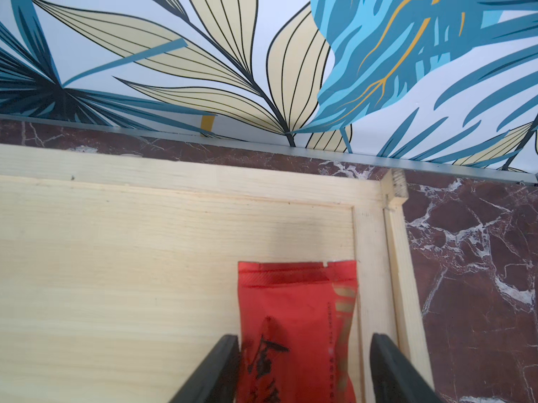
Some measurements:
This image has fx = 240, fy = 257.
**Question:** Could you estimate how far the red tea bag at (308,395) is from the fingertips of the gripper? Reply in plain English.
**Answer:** Something like 1.6 cm.

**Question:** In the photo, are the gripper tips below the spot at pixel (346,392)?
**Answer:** No.

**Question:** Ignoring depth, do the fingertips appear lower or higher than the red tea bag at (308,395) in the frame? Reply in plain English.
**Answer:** The fingertips are higher in the frame.

